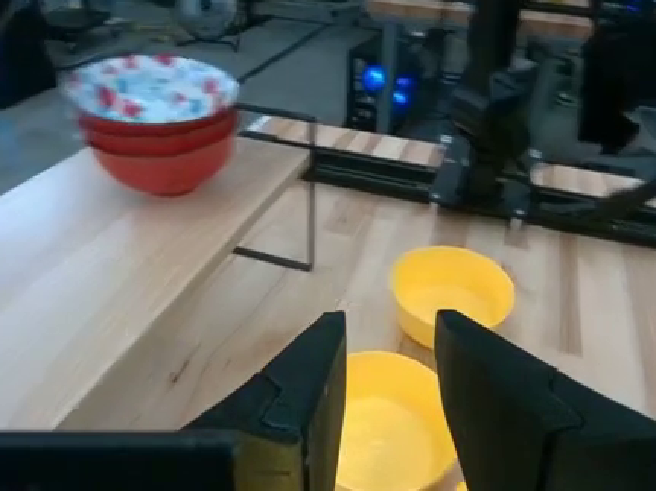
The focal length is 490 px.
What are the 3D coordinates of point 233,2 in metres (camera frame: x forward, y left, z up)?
(3.826, 0.722, 1.875)

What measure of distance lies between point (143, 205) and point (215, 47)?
3934 millimetres

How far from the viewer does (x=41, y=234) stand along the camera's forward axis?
0.357 metres

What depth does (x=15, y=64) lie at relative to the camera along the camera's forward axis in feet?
9.793

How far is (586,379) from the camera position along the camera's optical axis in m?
0.432

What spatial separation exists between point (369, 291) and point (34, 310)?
0.319 meters

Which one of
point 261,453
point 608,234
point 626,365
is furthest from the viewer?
point 608,234

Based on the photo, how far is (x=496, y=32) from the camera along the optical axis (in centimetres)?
51.0

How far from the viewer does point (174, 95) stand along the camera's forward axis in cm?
42.2

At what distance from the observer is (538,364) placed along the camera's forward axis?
0.076m

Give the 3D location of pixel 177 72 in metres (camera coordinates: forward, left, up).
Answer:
(0.416, 0.125, 0.144)

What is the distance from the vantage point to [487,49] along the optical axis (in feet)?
1.718

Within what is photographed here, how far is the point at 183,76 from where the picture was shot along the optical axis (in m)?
0.418

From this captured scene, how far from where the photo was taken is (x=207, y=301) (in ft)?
1.691

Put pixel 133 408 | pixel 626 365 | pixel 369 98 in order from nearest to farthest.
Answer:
pixel 133 408, pixel 626 365, pixel 369 98

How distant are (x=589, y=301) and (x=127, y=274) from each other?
0.454 m

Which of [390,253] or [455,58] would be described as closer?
[390,253]

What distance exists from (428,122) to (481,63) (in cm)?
208.6

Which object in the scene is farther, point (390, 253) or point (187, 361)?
point (390, 253)

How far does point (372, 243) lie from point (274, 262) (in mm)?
120

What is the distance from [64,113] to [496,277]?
122.23 inches

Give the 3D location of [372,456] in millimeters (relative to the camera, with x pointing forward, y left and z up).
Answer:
(371, -34, -161)

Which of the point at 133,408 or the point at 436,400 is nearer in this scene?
the point at 436,400
